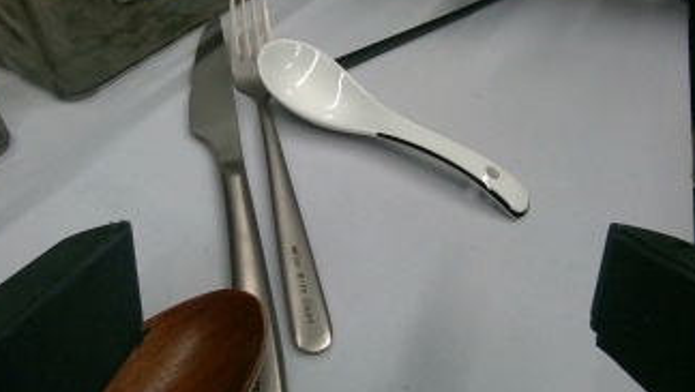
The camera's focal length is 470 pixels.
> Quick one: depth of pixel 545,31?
Looking through the camera, pixel 545,31 is about 31.8 centimeters away.
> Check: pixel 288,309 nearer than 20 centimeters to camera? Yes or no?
Yes
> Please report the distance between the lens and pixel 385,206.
Relative to the camera, pixel 385,206 sits at a depth of 19.0 centimeters.
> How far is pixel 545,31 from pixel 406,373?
Measured in 3D, the distance from pixel 545,31 to pixel 406,373 is 26.6 centimeters.
